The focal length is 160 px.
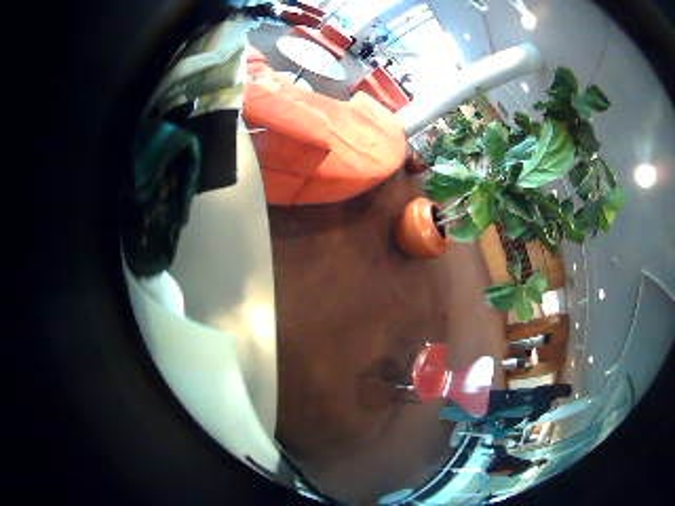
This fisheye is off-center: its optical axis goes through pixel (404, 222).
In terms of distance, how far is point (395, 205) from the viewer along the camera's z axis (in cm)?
203.4

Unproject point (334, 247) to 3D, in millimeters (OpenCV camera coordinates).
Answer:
(-543, 190, 1134)

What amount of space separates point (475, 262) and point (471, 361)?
266.1 centimetres

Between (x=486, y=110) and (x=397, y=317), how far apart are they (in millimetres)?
6983

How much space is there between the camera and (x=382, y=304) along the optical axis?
128.0 cm

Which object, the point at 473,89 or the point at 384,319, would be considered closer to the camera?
the point at 384,319

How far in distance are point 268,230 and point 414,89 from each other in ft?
20.261

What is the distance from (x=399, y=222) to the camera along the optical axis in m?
1.617

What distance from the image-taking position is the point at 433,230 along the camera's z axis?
1.452 m

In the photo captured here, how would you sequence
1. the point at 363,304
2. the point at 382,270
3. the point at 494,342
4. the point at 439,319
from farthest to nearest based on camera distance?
the point at 494,342
the point at 439,319
the point at 382,270
the point at 363,304

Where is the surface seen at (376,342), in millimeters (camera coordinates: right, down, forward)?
(-232, 956, 1061)

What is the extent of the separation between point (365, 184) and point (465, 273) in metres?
2.926

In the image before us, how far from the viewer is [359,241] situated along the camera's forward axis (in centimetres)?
135.5

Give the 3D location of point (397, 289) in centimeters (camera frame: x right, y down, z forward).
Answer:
(-8.0, 66.5, 149.3)

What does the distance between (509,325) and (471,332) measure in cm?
516.2

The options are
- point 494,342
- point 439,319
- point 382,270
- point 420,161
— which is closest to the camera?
point 382,270

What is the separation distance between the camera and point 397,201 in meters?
2.118

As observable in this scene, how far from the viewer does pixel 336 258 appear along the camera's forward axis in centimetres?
111.5

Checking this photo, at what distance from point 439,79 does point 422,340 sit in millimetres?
6427

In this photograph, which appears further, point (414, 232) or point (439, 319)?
point (439, 319)

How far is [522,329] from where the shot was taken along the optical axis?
4947 millimetres

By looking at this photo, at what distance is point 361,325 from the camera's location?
1.041 m
